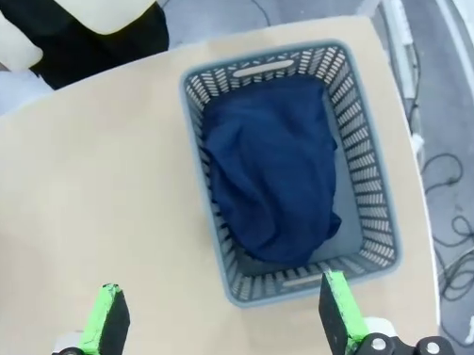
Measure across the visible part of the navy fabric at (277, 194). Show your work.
Real size: about 27.3 cm
Edges: (261, 83), (288, 266)
Size in pixels = sqrt((288 - 261)^2 + (266 - 83)^2) = 185 px
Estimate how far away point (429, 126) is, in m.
1.358
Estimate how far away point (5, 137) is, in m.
0.550
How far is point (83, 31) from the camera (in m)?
0.597
